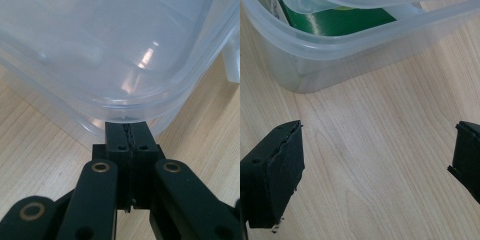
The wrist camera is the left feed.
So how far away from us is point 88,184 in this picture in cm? About 6.6 centimeters.
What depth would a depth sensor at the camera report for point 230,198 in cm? I'd estimate 21.6 centimeters.
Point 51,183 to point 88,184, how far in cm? Looks like 15.2 centimeters.
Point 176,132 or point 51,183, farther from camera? Point 176,132 is deeper.
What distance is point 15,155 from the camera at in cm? The camera is 20.7 centimeters from point 15,155.
